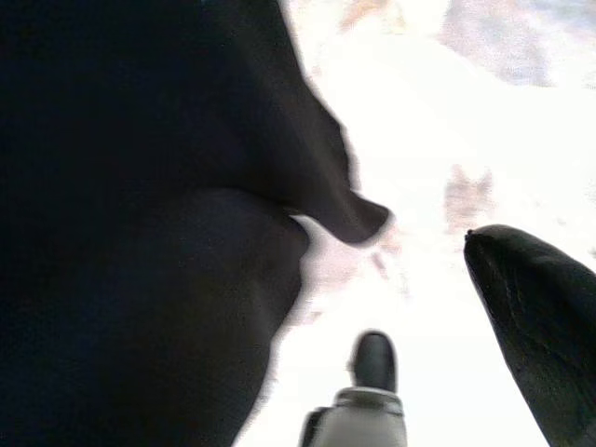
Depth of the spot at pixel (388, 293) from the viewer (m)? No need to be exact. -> The spot at pixel (388, 293) sits about 0.61 m away.
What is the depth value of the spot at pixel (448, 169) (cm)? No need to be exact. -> Close to 63 cm.
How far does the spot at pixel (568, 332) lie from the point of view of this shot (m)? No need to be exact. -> The depth is 0.06 m.
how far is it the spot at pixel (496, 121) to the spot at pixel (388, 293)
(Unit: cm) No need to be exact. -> Around 35 cm, point to point.
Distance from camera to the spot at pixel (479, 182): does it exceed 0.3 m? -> Yep
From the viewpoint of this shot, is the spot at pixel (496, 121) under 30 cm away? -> Nope
